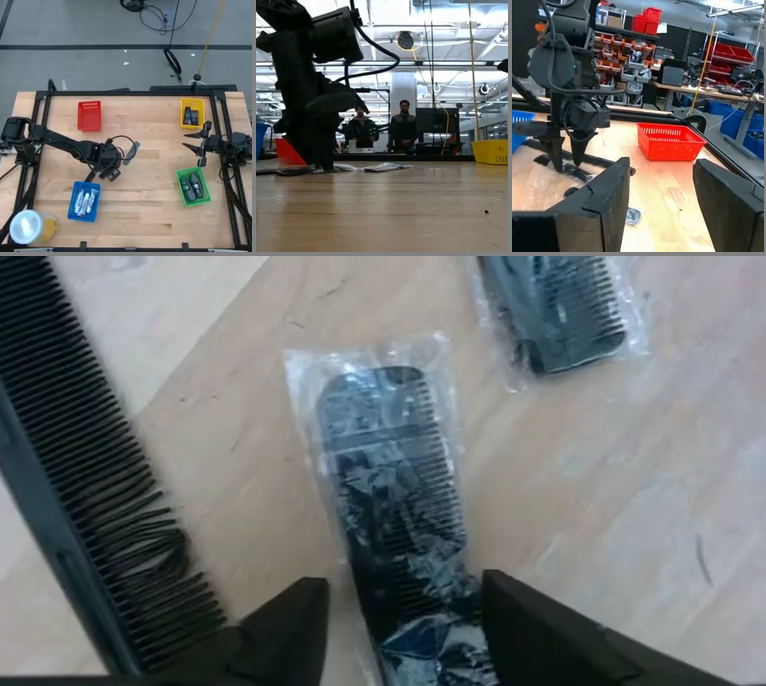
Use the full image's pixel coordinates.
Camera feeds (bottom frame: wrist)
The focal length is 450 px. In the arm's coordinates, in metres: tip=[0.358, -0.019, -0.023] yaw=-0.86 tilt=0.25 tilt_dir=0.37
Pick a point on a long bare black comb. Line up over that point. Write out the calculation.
Long bare black comb: at (67, 491)
Going straight down, the gripper lands at: (400, 585)
Offset right in the picture ≈ -0.072 m
Offset up in the picture ≈ 0.025 m
Picture right, in the arm's axes = (cos(yaw), sin(yaw)) = (cos(-0.86), sin(-0.86)) = (0.652, -0.758)
Picture up, in the arm's axes = (-sin(yaw), cos(yaw)) = (0.758, 0.652)
Move = offset right × picture right + offset up × picture up = -0.072 × (0.652, -0.758) + 0.025 × (0.758, 0.652) = (-0.028, 0.071) m
Target = tip + move = (0.358, -0.019) + (-0.028, 0.071) = (0.330, 0.052) m
Distance to move = √((-0.028)² + 0.071²) = 0.076 m
Lined up before the move (within 0.02 m)? 0.076 ≥ 0.02, so no
